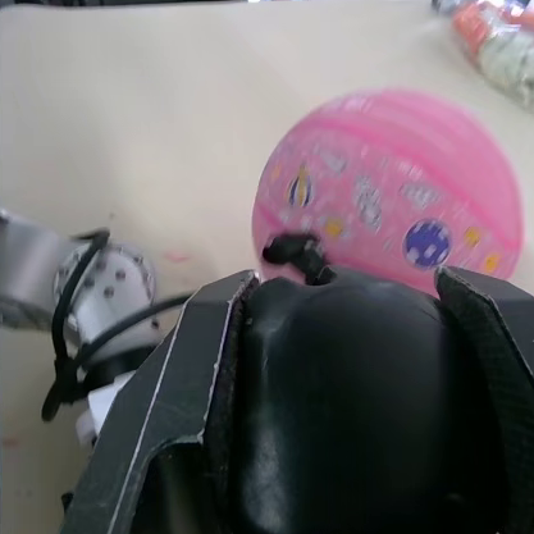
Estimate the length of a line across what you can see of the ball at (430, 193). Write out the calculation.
Physical span ≈ 16.3 cm
Edges: (268, 160), (523, 213)
Span in the image = √((523 − 268)² + (213 − 160)²) = 260 px
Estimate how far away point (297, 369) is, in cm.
6.9
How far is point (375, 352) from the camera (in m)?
0.071
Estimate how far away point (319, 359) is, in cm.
7.0
